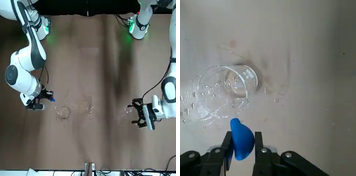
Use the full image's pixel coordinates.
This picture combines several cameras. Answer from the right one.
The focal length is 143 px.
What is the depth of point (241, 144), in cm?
13.4
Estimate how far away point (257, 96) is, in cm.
35.7
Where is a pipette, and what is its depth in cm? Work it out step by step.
Location: (241, 139)
Edges: (241, 123), (245, 158)
Size in the image = sqrt((245 - 241)^2 + (158 - 123)^2) = 35 px
Real size ≈ 3.5 cm
Distance from the camera = focal length * real size / size in the image = 143 * 3.5 / 35 = 14.3 cm
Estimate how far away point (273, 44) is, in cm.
32.4
